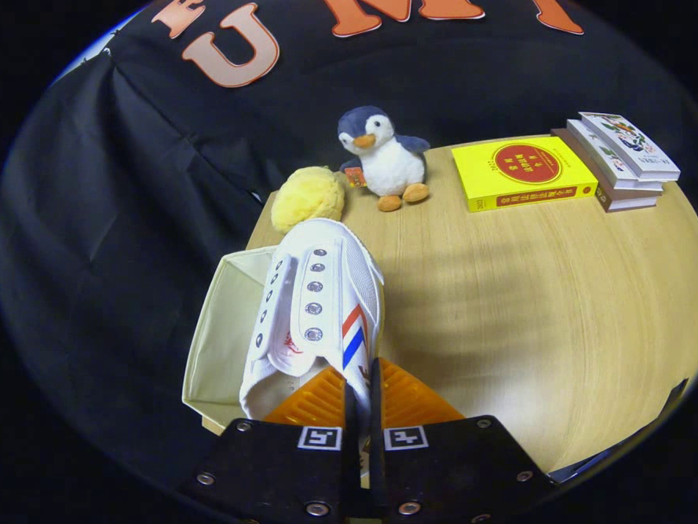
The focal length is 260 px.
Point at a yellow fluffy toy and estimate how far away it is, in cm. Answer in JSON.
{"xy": [307, 197], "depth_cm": 45.9}
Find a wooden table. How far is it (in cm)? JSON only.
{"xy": [542, 291], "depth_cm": 29.2}
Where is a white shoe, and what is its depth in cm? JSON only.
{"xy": [316, 308], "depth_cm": 14.4}
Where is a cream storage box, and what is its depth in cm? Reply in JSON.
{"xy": [217, 339], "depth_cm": 31.3}
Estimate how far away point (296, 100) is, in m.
0.581
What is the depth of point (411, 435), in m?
0.064
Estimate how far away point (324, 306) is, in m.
0.145
